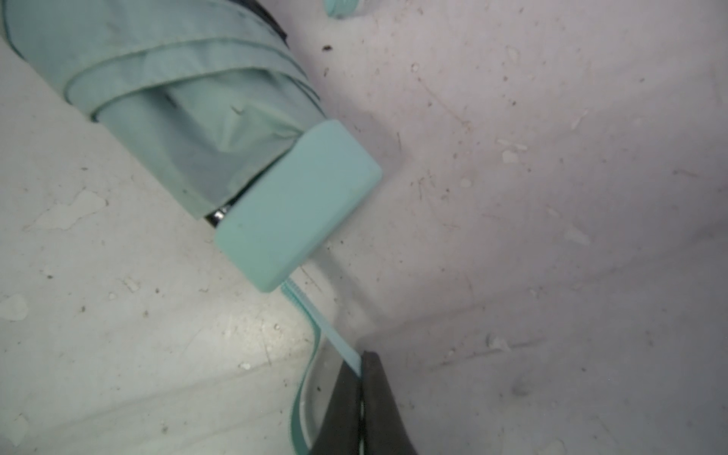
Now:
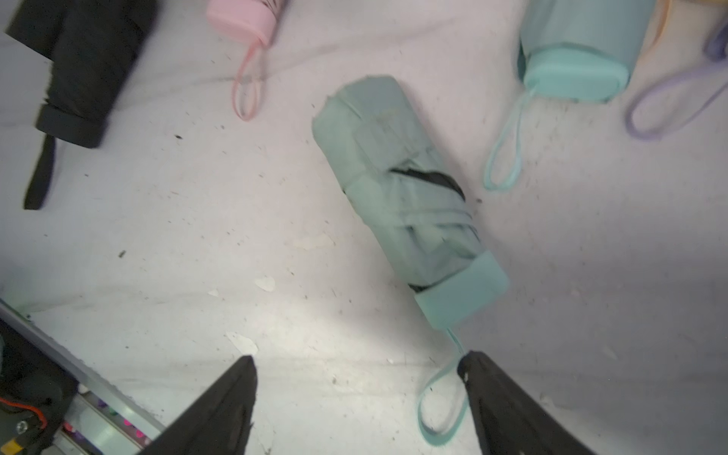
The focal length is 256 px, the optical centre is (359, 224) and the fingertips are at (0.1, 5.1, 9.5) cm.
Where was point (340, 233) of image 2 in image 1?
[112, 180]
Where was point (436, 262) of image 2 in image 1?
[238, 165]
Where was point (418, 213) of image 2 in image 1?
[152, 55]
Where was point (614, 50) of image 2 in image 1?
out of view
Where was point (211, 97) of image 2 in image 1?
out of view
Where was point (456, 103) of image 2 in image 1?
out of view
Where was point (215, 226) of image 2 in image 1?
out of view
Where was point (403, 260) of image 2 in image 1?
[163, 165]
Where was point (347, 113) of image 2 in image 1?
out of view
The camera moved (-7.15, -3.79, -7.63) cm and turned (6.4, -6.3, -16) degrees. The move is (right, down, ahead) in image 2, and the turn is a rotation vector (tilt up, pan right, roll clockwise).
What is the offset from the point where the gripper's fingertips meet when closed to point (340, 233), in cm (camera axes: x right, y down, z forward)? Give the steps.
Same point in image 1: (112, 180)
Lens distortion: small
With the camera's turn undone = (112, 180) rotated by (-6.4, 6.3, 16) degrees = (181, 156)
Disparity in x = 181 - 340 = -159 px
Pixels from centre = 181 - 359 = -178 px
Depth = (focal length * move right - pixels from centre * move ahead) / disparity = (256 * (-7.15) - (-178) * (-7.63)) / (-159) = (-1830.4 - 1358.14) / (-159) = -3188.54 / (-159) = 20.1 cm
Right of the camera = (x - centre x) * depth / focal length = (340 - 359) * 20.1 / 256 = -1.5 cm
Down from the camera = (y - centre y) * depth / focal length = (233 - 224) * 20.1 / 256 = 0.7 cm
Offset = (right, down, depth) - fingertips = (-1.5, 0.7, 20.1) - (0.1, 5.1, 9.5) = (-1.6, -4.4, 10.6) cm
Between the fingers? no
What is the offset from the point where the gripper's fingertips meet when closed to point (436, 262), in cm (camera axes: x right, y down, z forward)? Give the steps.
Same point in image 1: (238, 165)
Lens distortion: small
With the camera's turn undone = (238, 165) rotated by (-6.4, 6.3, 16) degrees = (288, 171)
Disparity in x = 288 - 436 = -148 px
Pixels from centre = 288 - 359 = -71 px
Depth = (focal length * move right - pixels from centre * move ahead) / disparity = (256 * (-7.15) - (-71) * (-7.63)) / (-148) = (-1830.4 - 541.73) / (-148) = -2372.13 / (-148) = 16.0 cm
Right of the camera = (x - centre x) * depth / focal length = (436 - 359) * 16.0 / 256 = 4.8 cm
Down from the camera = (y - centre y) * depth / focal length = (262 - 224) * 16.0 / 256 = 2.4 cm
Offset = (right, down, depth) - fingertips = (4.8, 2.4, 16.0) - (0.1, 5.1, 9.5) = (4.7, -2.7, 6.5) cm
Between the fingers? no
